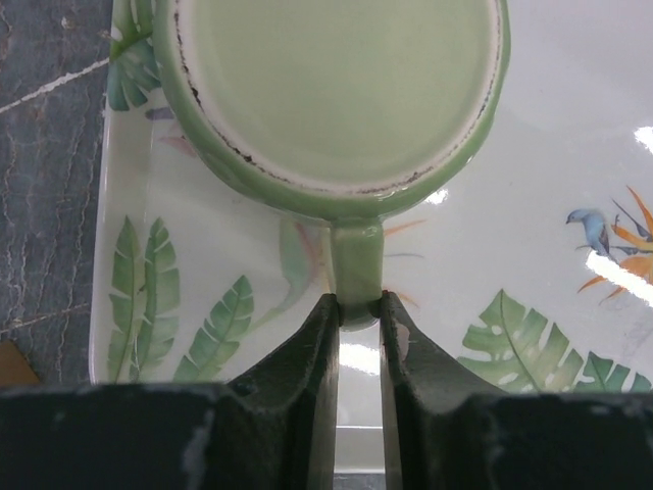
measured depth of the point at x=472, y=466 = 34mm
the point at x=50, y=271 distance from the point at x=472, y=466 = 191mm
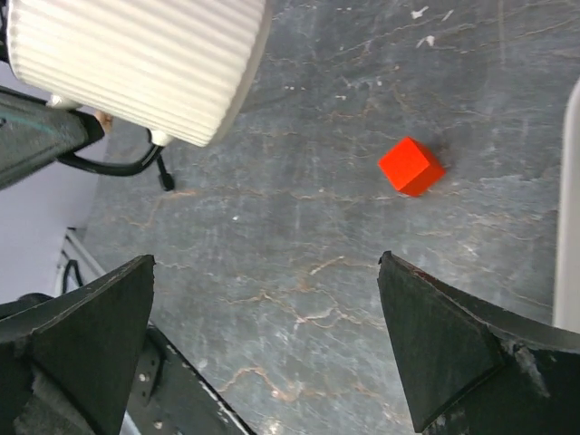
measured depth of the point at x=310, y=247 = 314mm
the point at x=427, y=413 distance from the point at x=314, y=83 = 282mm
